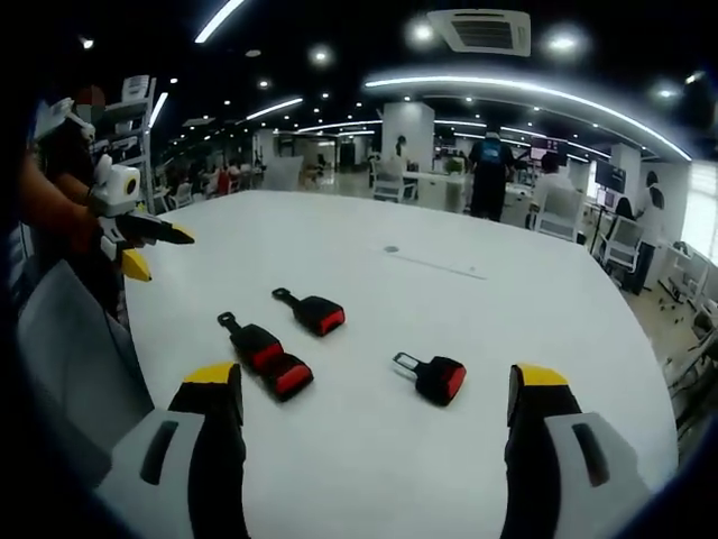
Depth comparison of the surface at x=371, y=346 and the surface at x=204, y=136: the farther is the surface at x=204, y=136.
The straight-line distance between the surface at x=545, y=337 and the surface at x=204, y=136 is 693 cm.
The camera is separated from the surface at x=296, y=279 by 49 cm.
